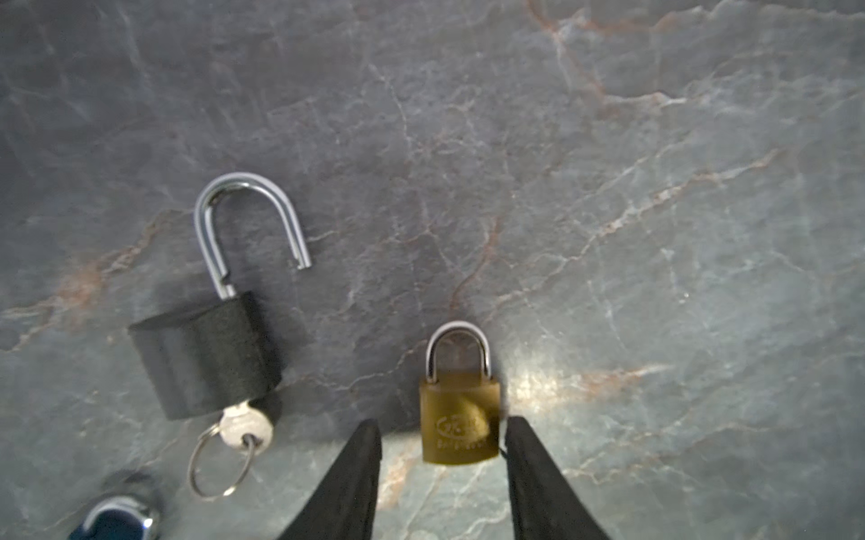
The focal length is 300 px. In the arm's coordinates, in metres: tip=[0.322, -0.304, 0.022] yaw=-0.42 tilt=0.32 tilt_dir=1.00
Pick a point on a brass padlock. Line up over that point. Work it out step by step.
Brass padlock: at (458, 411)
Where the gripper would land: (435, 441)
Error right in the picture ≈ 0.008 m
Error up in the picture ≈ 0.010 m
Picture right, in the arm's axes = (cos(yaw), sin(yaw)) = (cos(-0.42), sin(-0.42)) = (0.913, -0.408)
Picture up, in the arm's axes = (-sin(yaw), cos(yaw)) = (0.408, 0.913)
Move = error right · picture right + error up · picture up = 0.008 · (0.913, -0.408) + 0.010 · (0.408, 0.913) = (0.011, 0.006) m
New position = tip + move = (0.322, -0.304) + (0.011, 0.006) = (0.333, -0.298) m
Length of the move = √(0.011² + 0.006²) = 0.013 m
Lined up before the move (within 0.02 m)? 0.013 < 0.02, so yes
